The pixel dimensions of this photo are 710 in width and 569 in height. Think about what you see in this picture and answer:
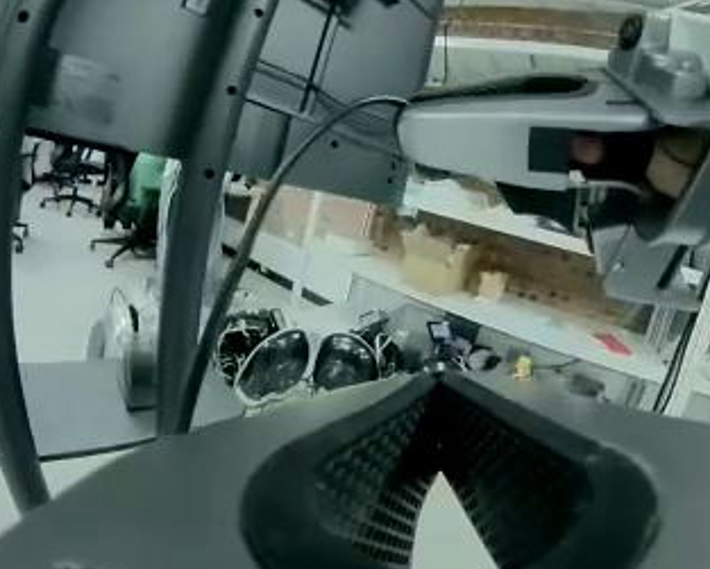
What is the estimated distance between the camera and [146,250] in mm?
3118

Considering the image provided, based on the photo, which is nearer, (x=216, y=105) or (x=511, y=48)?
(x=216, y=105)

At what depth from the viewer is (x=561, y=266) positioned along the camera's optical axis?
2060 mm

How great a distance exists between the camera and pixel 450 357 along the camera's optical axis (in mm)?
1729

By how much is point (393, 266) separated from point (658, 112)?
6.885 ft

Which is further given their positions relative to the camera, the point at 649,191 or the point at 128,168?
the point at 128,168

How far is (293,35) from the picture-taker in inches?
17.62

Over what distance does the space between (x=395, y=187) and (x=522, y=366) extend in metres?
1.629

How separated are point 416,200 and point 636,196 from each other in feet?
6.009

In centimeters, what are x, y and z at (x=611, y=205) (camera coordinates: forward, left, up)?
(11.7, -10.7, 3.0)

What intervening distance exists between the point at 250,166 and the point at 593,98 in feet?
1.501

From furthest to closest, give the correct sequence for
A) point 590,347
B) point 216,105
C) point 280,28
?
point 590,347
point 280,28
point 216,105

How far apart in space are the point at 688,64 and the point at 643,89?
1.9cm

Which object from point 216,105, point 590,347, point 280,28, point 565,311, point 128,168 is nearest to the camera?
point 216,105

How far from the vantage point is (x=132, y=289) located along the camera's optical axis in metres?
2.536

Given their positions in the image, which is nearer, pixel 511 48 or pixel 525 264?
pixel 511 48

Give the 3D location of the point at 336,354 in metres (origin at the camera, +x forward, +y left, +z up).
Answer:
(1.750, 0.092, -0.345)

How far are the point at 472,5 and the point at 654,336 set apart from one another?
2.950 metres

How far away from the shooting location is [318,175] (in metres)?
0.545

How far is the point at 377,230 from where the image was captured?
277.5cm

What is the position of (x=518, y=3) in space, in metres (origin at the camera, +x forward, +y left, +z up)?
(1.941, -1.220, 2.225)

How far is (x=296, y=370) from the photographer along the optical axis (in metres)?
1.818

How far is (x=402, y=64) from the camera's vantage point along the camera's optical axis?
60.3 centimetres
